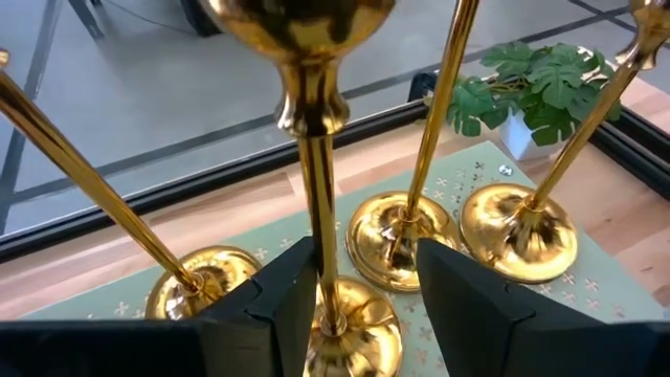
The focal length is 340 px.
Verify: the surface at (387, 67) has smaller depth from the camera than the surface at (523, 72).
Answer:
No
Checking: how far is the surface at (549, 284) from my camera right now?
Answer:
About 18 cm
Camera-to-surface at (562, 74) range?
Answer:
About 35 cm
